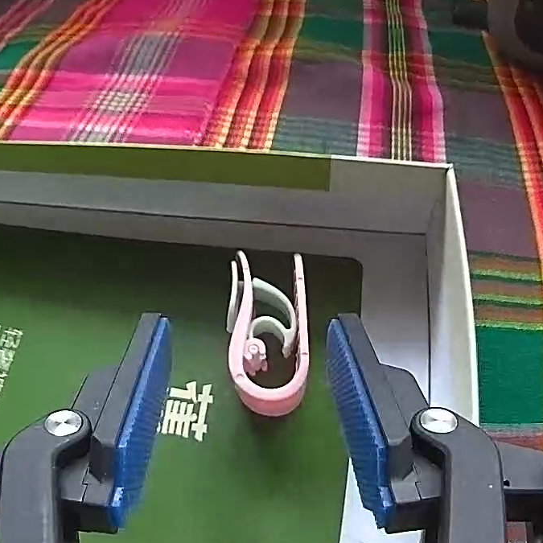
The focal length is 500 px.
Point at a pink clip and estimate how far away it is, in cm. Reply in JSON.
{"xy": [245, 290], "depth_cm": 14.0}
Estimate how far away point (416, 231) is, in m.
0.164
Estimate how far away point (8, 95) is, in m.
0.252
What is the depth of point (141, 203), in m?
0.174
